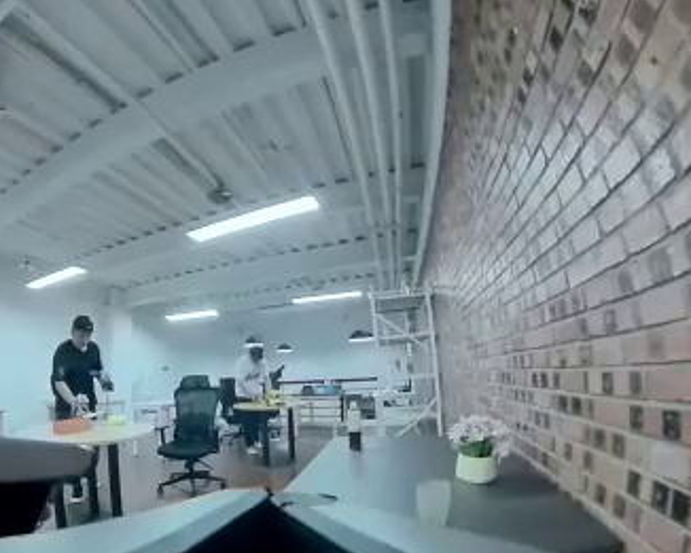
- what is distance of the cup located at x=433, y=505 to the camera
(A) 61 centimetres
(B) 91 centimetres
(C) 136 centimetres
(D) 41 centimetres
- (A) 61 centimetres
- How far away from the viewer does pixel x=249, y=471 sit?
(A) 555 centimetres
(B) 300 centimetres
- (B) 300 centimetres
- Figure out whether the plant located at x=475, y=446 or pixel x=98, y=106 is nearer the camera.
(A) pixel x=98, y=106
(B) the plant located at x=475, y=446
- (B) the plant located at x=475, y=446
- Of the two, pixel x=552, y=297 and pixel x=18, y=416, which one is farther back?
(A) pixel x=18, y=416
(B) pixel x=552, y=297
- (A) pixel x=18, y=416
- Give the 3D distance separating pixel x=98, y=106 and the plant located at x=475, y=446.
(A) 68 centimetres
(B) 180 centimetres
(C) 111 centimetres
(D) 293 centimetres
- (D) 293 centimetres
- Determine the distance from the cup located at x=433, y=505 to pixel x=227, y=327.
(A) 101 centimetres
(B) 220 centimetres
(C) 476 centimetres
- (C) 476 centimetres
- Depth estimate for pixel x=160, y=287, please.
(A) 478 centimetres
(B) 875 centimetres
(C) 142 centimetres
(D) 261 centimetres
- (A) 478 centimetres
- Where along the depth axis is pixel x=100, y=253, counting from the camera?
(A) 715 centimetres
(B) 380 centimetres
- (B) 380 centimetres
